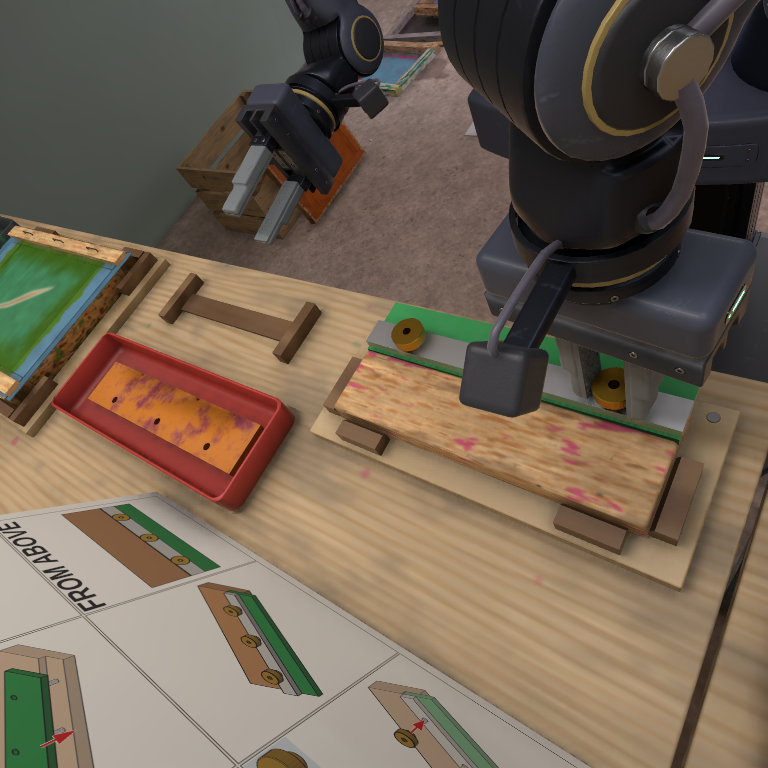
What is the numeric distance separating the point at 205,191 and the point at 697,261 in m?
2.156

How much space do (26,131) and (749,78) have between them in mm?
2212

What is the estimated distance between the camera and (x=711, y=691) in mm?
293

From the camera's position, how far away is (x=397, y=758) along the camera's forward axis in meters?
0.267

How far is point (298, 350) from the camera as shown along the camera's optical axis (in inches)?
21.31

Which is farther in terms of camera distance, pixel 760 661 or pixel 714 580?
pixel 714 580

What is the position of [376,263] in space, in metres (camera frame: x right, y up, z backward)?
(-0.025, 0.401, -1.843)

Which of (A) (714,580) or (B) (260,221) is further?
(B) (260,221)

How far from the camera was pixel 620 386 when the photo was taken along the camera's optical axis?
0.338 meters

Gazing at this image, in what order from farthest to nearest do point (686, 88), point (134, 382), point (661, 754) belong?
point (134, 382)
point (661, 754)
point (686, 88)

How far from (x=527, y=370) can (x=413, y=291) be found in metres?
1.550

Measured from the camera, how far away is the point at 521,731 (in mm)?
306

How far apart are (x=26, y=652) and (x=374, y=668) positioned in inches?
7.26

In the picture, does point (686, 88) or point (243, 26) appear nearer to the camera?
point (686, 88)

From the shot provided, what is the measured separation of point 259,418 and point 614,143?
16.00 inches

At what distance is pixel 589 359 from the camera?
329 mm

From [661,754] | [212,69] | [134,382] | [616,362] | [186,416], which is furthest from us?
[212,69]

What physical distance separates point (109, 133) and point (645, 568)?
246.2cm

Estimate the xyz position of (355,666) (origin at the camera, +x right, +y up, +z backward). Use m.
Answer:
(-0.017, -0.167, -0.328)

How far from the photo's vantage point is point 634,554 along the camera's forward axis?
1.081 feet

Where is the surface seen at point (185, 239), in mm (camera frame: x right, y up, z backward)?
(-850, 619, -2374)

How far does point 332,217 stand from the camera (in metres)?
2.064

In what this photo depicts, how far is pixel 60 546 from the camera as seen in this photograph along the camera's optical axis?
1.246 ft
